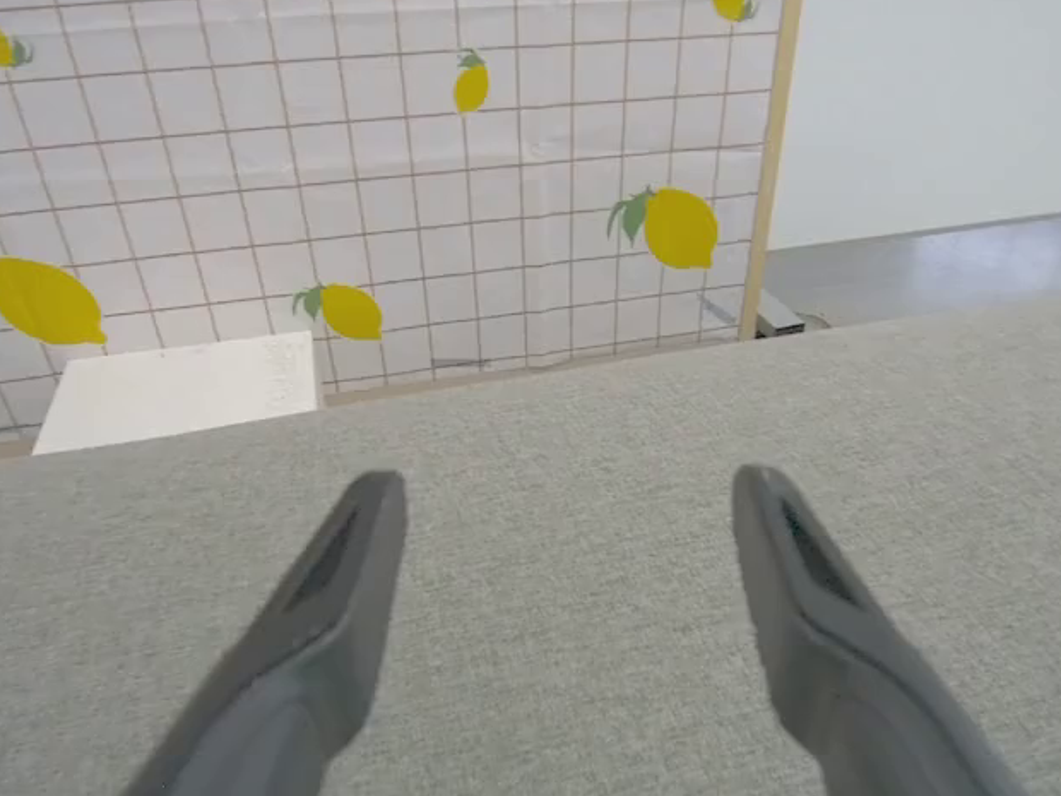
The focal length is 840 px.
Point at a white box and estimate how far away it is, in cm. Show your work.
Position in the image: (178, 391)
Edges: (48, 408), (317, 372)
Span in pixels = √((317 - 48)² + (408 - 372)²) = 271 px
True span ≈ 22.8 cm
Distance = focal length × true span / span in pixels = 840 × 22.8 / 271 = 70.7 cm
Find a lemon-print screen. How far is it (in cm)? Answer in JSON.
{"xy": [45, 106], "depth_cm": 63.2}
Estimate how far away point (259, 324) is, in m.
0.780
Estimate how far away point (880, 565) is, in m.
0.224
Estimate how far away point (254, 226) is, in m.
0.729
